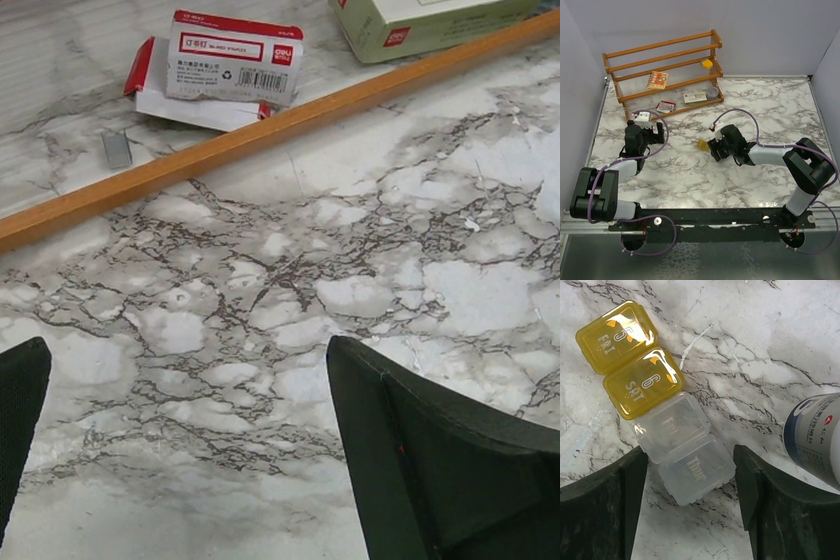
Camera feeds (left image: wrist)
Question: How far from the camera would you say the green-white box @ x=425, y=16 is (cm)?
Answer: About 26.5 cm

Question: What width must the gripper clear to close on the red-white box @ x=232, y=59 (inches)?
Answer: About 1.6 in

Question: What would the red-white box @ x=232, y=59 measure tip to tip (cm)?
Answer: About 6.8 cm

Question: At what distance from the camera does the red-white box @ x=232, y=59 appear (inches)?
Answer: About 9.5 in

